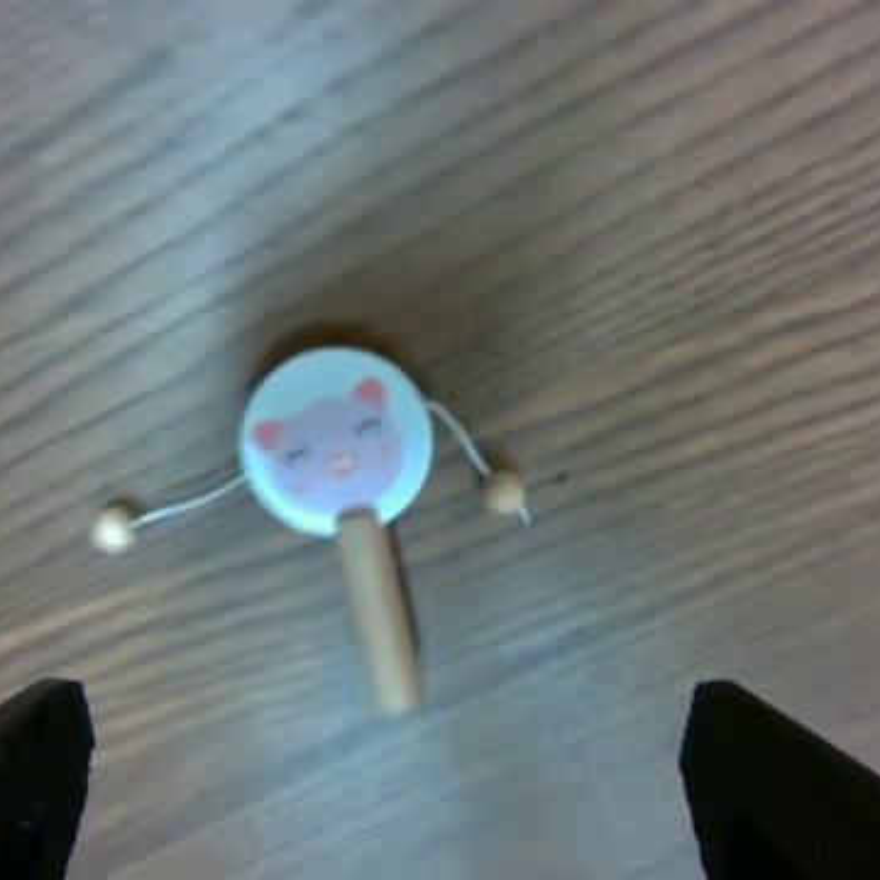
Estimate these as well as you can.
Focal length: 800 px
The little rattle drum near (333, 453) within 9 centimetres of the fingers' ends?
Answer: No
